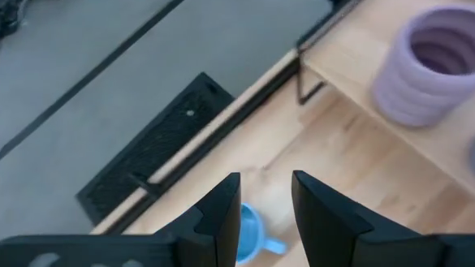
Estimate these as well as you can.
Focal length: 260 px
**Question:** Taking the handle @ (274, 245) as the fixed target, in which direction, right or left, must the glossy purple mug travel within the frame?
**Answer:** left

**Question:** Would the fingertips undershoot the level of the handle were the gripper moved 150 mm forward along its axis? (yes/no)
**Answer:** yes

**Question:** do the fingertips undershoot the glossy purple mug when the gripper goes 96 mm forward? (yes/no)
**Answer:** yes

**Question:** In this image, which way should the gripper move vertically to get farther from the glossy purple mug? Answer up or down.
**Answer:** down

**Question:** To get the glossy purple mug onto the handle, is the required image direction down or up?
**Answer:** down

